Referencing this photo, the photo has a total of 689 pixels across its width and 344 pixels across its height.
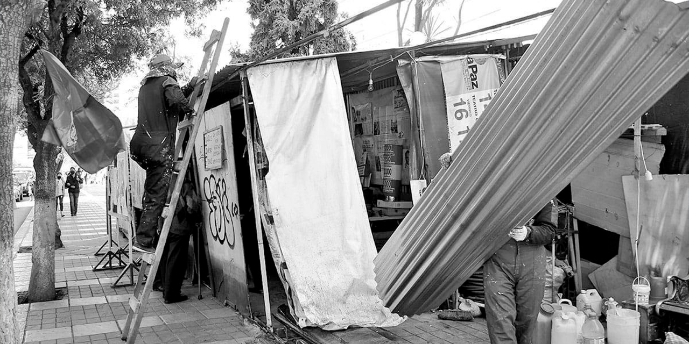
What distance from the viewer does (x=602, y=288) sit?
5.57m

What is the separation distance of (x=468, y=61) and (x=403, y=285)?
3.29 m

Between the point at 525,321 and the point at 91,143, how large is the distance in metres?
3.90

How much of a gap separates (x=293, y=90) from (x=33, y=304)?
488 centimetres

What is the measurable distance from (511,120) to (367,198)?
5462mm

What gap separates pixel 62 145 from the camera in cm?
468

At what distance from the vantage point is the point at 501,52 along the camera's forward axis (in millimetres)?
6344

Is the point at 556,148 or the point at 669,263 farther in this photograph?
the point at 669,263

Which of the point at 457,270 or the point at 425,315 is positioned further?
the point at 425,315

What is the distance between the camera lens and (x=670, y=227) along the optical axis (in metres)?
4.94

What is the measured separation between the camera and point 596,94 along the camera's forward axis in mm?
2352

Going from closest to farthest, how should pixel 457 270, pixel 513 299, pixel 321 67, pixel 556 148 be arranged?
pixel 556 148 → pixel 457 270 → pixel 513 299 → pixel 321 67

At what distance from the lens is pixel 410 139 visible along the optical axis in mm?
7055

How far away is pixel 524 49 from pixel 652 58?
14.6 feet

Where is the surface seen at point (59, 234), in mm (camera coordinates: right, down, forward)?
(-7017, 1531, 13281)

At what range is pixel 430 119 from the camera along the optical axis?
606 centimetres

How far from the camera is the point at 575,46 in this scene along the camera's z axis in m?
2.39

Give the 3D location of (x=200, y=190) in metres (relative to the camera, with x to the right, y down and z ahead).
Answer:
(-2.06, 0.27, 7.70)

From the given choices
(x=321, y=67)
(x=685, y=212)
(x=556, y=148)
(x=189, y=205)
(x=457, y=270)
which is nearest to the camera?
(x=556, y=148)

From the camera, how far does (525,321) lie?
13.5ft

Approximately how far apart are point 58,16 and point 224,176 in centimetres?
331

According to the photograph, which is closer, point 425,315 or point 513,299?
point 513,299

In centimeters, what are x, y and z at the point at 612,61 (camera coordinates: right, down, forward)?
(112, -46, 226)
